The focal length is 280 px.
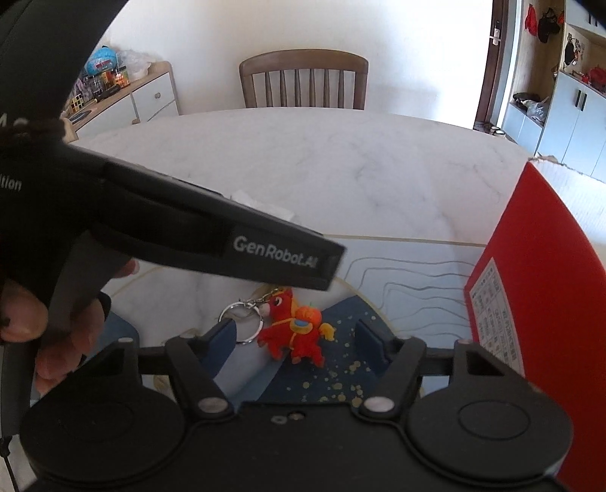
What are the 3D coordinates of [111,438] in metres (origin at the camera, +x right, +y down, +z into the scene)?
(-0.037, 0.036, 0.038)

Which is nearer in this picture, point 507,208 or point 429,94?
point 507,208

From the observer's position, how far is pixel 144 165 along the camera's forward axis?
0.324 meters

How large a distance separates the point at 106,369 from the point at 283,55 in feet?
3.350

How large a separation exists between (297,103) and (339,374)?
3.356 feet

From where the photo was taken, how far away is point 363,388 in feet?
0.462

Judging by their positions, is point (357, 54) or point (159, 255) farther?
point (357, 54)

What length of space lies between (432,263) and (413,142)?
0.209 m

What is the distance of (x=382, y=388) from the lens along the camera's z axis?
0.064 metres

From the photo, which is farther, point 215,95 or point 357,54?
point 215,95

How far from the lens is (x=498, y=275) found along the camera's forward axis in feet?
0.428

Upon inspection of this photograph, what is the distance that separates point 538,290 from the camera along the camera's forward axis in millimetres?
92

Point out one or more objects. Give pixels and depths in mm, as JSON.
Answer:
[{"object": "blue patterned mat", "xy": [341, 363], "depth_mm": 152}, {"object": "red plush keychain", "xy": [297, 327], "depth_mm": 151}]

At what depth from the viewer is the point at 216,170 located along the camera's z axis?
293 millimetres

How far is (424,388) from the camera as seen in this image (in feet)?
0.420

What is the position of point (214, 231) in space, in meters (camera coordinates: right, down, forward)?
(-0.020, -0.007, 0.066)

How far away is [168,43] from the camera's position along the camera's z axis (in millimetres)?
787

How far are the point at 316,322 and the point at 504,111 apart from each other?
304.0 centimetres
